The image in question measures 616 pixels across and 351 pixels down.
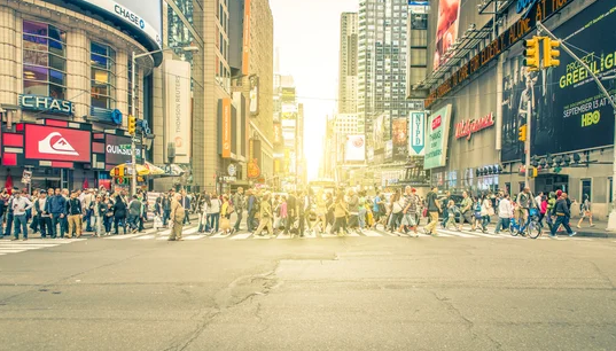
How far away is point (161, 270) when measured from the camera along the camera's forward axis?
1023 cm

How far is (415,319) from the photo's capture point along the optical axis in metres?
6.20

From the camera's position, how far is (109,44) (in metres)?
34.5

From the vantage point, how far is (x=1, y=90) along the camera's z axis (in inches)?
1041

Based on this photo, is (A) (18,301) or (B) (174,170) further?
(B) (174,170)

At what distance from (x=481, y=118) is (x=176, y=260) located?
41.3 meters

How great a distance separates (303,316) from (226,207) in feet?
46.7

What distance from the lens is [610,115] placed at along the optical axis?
2416 centimetres

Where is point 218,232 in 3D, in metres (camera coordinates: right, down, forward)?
(-4.19, 2.66, 21.32)

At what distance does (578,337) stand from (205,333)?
4547mm

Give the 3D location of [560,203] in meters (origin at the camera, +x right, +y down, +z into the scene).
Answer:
(10.08, 1.12, 17.97)

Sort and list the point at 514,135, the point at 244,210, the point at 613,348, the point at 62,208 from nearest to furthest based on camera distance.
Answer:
the point at 613,348 < the point at 62,208 < the point at 514,135 < the point at 244,210

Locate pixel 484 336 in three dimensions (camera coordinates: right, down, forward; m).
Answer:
(2.14, 1.96, 5.49)

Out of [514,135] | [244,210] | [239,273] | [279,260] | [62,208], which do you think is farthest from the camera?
[244,210]

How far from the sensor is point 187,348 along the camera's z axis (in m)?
5.17

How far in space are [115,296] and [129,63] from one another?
111ft

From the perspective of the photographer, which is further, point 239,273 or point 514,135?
point 514,135

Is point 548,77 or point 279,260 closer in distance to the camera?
point 279,260

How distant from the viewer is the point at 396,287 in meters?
8.19

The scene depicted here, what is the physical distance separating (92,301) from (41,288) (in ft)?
5.67

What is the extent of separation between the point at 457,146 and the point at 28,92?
148 feet

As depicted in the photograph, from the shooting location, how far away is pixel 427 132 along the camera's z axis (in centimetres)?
7142

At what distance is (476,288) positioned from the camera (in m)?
8.07
